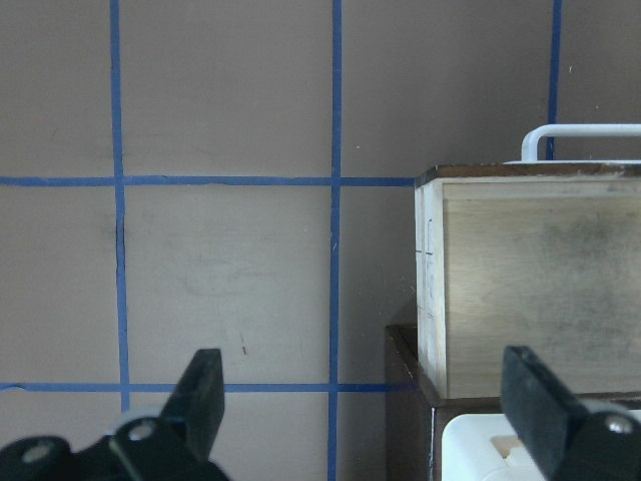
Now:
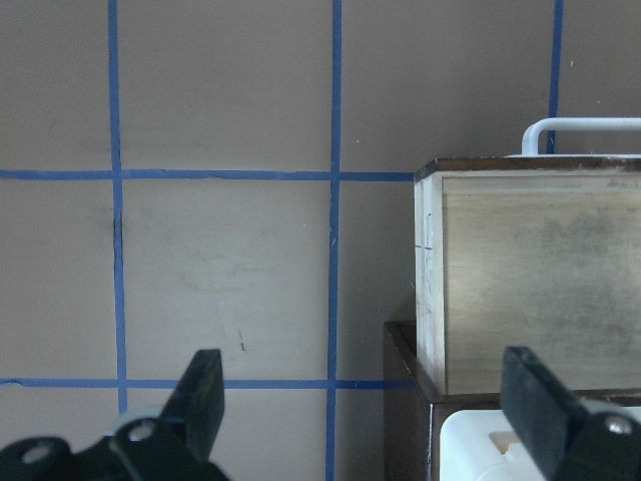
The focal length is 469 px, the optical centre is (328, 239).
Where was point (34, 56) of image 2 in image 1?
[37, 63]
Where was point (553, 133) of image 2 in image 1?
[552, 139]
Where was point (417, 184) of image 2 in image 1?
[417, 190]
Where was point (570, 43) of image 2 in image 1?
[568, 49]
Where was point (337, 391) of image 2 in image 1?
[338, 394]
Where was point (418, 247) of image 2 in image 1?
[418, 251]
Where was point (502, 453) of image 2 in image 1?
[503, 457]
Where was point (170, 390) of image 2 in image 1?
[172, 392]
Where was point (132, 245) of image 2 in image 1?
[135, 250]
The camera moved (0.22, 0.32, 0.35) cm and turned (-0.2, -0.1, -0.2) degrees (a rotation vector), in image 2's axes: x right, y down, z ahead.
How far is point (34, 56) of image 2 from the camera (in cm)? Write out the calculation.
Match in image 1: (37, 63)
Lens distortion: small
Without the rotation = (37, 63) rotated by (0.2, 0.1, 0.2) degrees = (38, 60)
Disparity in x = 38 - 34 = 4 px, too small to triangulate
Estimated depth ≈ 49.2 cm
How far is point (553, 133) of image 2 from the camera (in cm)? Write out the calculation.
Match in image 1: (552, 139)
Lens distortion: small
Without the rotation = (552, 139) rotated by (0.2, 0.1, 0.2) degrees = (554, 138)
Disparity in y = 138 - 133 = 5 px, too small to triangulate
Estimated depth ≈ 51.1 cm
